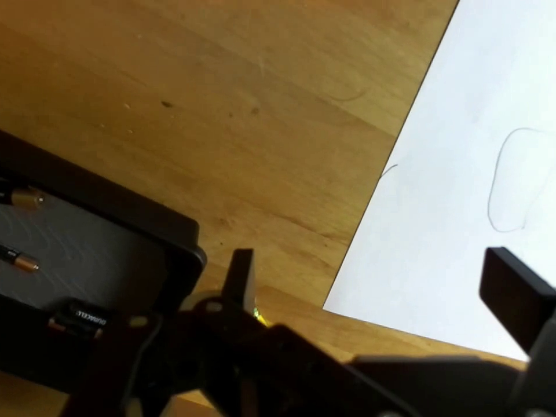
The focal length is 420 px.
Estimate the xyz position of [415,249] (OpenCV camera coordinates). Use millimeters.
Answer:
(97, 29, 297)

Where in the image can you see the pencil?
(263, 319)

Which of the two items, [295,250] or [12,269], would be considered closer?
[295,250]

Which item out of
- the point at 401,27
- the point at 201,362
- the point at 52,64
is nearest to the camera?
the point at 201,362

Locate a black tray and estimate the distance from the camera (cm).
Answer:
(91, 185), 26.7 cm

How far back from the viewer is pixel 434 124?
0.253m

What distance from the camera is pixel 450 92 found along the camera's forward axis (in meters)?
0.243

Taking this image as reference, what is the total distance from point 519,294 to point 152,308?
0.893 feet

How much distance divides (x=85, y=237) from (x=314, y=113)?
0.185 meters

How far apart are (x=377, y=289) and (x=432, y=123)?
5.16 inches

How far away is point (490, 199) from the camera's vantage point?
274mm

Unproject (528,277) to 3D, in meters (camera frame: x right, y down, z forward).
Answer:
(0.077, 0.021, 0.129)

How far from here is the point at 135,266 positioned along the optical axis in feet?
1.041

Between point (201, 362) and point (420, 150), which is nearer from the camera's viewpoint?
point (201, 362)

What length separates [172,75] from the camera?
0.825 feet

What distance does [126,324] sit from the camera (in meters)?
0.106

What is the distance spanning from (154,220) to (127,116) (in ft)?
0.219

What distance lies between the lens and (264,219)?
0.968ft

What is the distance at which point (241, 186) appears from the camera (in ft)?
0.932
